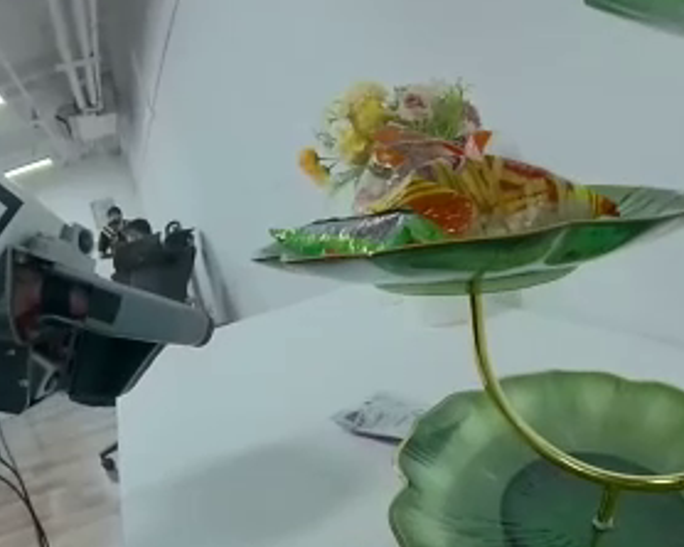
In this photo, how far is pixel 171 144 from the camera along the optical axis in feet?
8.251

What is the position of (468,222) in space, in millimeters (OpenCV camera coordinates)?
(44, -18, 137)

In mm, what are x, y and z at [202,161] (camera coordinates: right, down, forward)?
(-735, -648, 2011)

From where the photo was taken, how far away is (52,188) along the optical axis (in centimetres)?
432.1

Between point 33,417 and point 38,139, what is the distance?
3.757 metres

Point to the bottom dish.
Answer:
[626, 530]

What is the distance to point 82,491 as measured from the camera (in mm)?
1225

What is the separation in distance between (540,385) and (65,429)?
8.676 ft

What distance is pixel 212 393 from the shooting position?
1.413ft

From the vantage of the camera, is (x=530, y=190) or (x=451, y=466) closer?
(x=530, y=190)

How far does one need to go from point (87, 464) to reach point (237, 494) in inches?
73.73

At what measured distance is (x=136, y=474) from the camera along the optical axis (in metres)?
0.274

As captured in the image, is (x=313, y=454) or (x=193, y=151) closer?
(x=313, y=454)

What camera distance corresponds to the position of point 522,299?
23.86 inches

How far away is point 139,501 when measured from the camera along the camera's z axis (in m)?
0.236

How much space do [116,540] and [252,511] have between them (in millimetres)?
1282

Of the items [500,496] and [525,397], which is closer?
[500,496]

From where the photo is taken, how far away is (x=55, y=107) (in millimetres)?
3651
